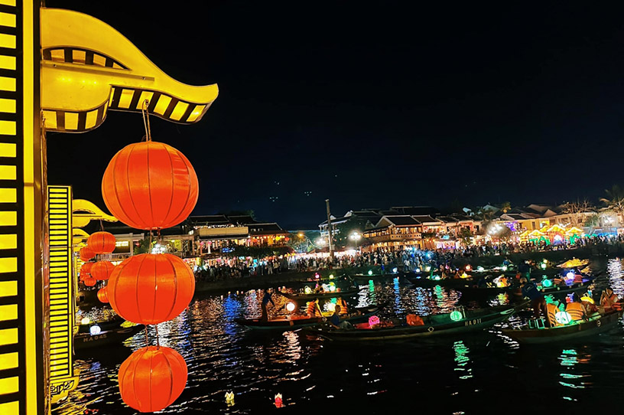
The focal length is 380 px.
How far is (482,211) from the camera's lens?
7362cm

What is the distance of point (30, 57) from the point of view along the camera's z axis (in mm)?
2451

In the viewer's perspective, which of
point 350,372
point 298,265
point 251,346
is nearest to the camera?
point 350,372

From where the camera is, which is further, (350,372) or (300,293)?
(300,293)

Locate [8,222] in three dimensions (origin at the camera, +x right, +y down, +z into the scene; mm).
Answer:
(-1860, 91, 2309)

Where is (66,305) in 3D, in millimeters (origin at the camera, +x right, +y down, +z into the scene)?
(-4367, 1732, 6684)

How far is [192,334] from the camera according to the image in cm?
2139

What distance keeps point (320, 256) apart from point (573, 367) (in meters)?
46.4

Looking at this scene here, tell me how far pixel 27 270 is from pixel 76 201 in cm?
841

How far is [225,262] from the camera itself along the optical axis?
50375 mm

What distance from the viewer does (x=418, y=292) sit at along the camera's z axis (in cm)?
3195

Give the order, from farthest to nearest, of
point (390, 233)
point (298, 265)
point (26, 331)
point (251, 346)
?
point (390, 233)
point (298, 265)
point (251, 346)
point (26, 331)

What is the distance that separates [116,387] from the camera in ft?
44.5

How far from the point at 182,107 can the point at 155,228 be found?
53.9 inches

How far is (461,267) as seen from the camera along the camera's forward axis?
44969mm

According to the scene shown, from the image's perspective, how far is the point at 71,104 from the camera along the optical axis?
353 centimetres

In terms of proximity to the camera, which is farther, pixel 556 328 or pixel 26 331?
pixel 556 328

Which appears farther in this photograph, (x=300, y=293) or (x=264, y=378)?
(x=300, y=293)

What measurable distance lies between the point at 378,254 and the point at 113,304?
50.8m

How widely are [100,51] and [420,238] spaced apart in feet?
212

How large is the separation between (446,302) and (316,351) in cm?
1390

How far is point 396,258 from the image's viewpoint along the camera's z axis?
50.5 m

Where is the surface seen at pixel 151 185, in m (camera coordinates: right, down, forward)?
(-1.68, -0.23, 3.92)
